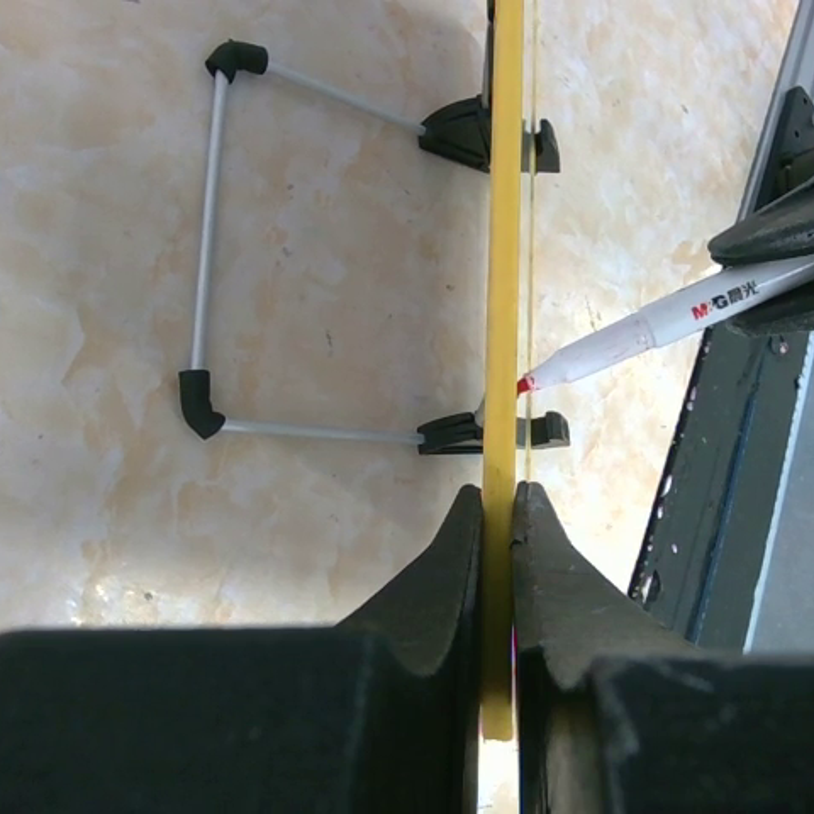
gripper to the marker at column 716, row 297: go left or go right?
right
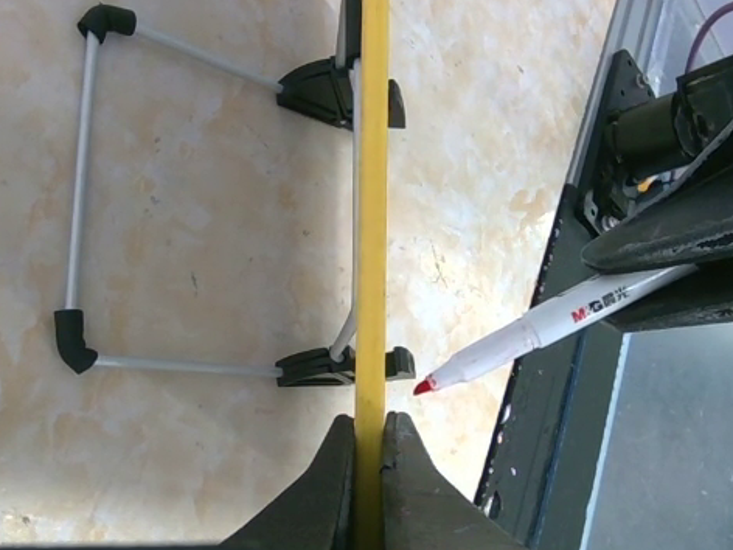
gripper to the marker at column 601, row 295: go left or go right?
right
